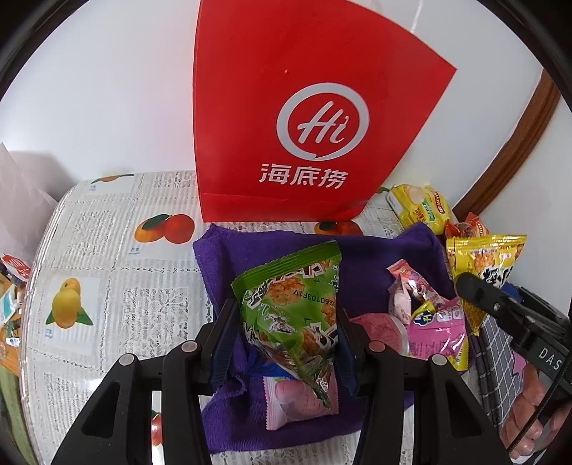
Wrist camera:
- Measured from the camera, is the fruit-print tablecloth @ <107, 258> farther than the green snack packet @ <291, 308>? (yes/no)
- yes
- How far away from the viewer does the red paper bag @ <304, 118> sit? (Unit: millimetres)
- roughly 162 mm
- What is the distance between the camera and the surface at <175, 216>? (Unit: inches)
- roughly 10.6 in
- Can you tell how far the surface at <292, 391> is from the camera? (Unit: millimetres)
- roughly 160 mm
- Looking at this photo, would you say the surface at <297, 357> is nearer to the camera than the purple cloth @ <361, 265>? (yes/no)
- yes
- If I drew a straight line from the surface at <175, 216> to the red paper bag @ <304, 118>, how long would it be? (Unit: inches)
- roughly 8.0 in
